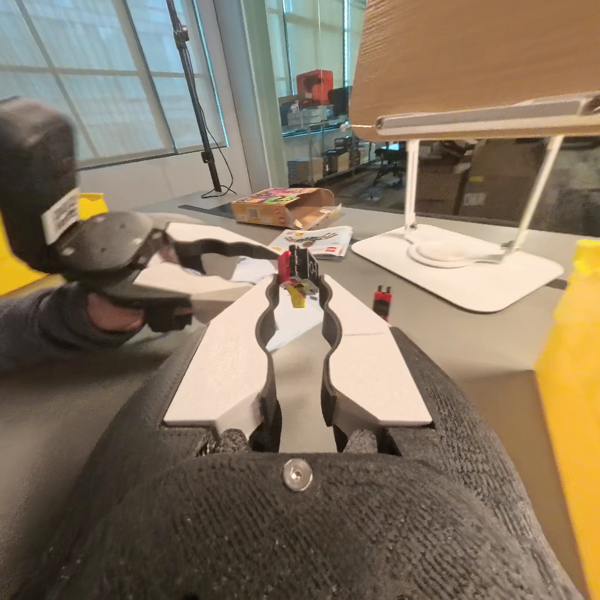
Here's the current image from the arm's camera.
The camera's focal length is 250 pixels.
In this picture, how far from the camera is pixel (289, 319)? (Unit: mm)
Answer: The estimated depth of pixel (289, 319) from the camera is 279mm.
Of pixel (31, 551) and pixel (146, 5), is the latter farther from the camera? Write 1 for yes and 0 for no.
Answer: 1
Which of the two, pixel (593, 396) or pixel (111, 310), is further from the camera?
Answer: Comparing pixel (593, 396) with pixel (111, 310), the object at greater depth is pixel (111, 310).
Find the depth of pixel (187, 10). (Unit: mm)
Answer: The camera is separated from pixel (187, 10) by 2592mm.
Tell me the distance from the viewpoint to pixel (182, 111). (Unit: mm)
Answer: The camera's distance to pixel (182, 111) comes out to 2814mm.
